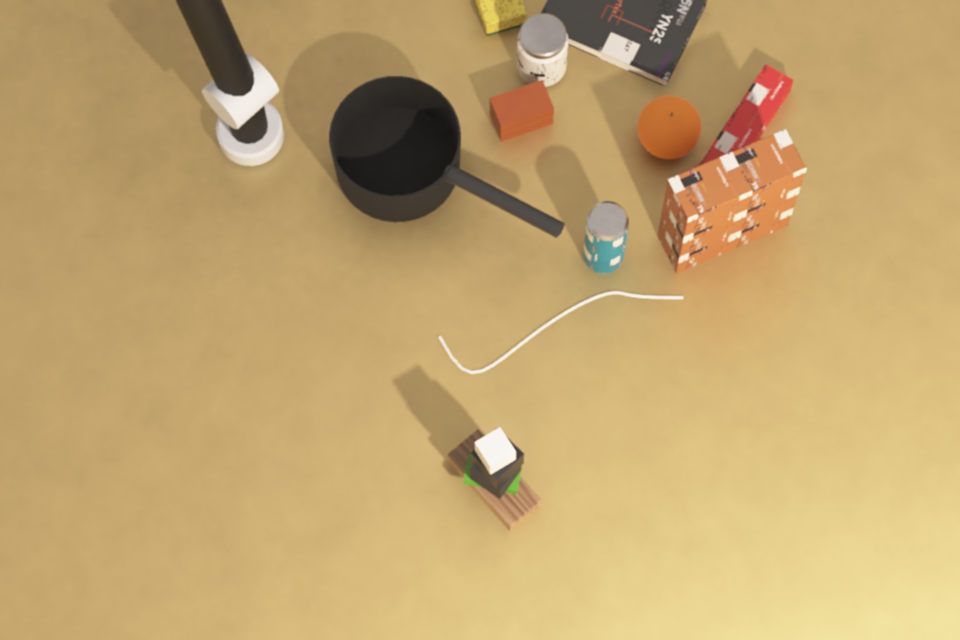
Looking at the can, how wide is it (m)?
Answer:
0.05
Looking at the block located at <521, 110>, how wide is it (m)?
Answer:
0.08
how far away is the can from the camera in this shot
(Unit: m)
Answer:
3.09
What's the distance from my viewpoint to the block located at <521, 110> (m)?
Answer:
3.23
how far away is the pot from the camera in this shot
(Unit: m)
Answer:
3.26
